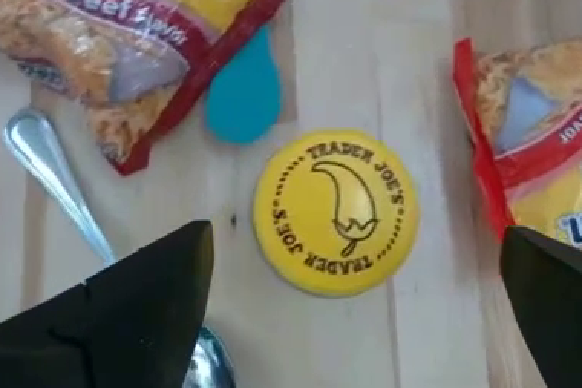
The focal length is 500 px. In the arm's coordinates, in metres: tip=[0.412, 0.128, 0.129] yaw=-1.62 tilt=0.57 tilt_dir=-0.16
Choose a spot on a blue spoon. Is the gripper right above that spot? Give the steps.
Blue spoon: at (250, 57)
Going straight down, the gripper lands at: (344, 248)
Error right in the picture: about -0.035 m
Error up in the picture: about 0.098 m
Picture right, in the arm's axes = (cos(yaw), sin(yaw)) = (cos(-1.62), sin(-1.62)) = (-0.049, -0.999)
Picture up, in the arm's axes = (-sin(yaw), cos(yaw)) = (0.999, -0.049)
Move = error right * picture right + error up * picture up = -0.035 * (-0.049, -0.999) + 0.098 * (0.999, -0.049) = (0.100, 0.030) m
Goal = tip + move = (0.412, 0.128) + (0.100, 0.030) = (0.512, 0.158) m
Length of the move = sqrt(0.100^2 + 0.030^2) = 0.104 m
Lined up (within 0.02 m)? 0.104 >= 0.02, so no
